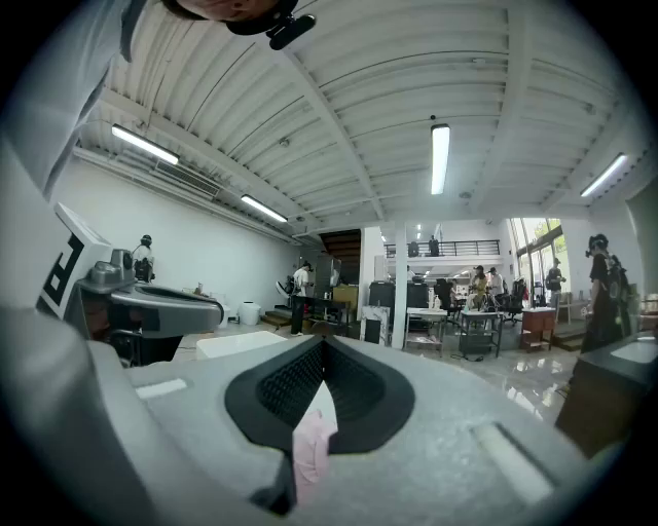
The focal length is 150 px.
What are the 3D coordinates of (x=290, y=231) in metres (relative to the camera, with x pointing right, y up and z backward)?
(-1.089, 0.863, -4.654)

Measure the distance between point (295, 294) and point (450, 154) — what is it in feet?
11.56

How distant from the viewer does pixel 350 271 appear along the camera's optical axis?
5.03 m

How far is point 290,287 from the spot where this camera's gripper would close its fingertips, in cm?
323.8

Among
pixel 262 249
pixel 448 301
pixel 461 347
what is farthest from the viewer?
pixel 262 249

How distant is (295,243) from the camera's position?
199.97 inches

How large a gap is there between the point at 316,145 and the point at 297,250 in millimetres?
4157

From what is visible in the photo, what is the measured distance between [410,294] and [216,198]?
4.82 m

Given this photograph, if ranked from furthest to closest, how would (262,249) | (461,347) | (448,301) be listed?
(262,249)
(448,301)
(461,347)

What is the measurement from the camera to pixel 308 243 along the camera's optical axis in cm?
506.9

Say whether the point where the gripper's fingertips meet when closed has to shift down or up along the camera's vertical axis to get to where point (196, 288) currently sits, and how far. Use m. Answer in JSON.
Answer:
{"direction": "down", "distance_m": 0.496}

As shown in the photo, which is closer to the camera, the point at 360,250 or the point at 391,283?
the point at 391,283

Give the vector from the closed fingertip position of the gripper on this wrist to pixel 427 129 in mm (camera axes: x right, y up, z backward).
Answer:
(1136, 1503, -1136)

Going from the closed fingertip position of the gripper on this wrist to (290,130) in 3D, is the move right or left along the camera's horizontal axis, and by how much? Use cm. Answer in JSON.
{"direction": "left", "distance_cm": 41.3}

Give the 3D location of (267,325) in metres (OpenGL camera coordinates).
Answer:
(-1.451, -1.638, -3.581)

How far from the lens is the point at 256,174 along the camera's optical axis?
2308mm

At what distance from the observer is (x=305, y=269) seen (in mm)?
3457

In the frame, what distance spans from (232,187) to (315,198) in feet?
5.44

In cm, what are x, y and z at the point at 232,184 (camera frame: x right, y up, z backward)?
(-178.1, 144.5, -254.5)

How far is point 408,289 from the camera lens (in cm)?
299.0

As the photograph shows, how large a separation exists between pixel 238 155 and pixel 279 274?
3606 mm

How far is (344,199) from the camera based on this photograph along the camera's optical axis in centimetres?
298.9

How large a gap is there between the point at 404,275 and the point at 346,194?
6.319 feet

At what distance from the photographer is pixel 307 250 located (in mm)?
5766

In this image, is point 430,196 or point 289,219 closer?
point 430,196

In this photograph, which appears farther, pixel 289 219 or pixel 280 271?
pixel 280 271

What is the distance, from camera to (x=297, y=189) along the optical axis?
2.75 m
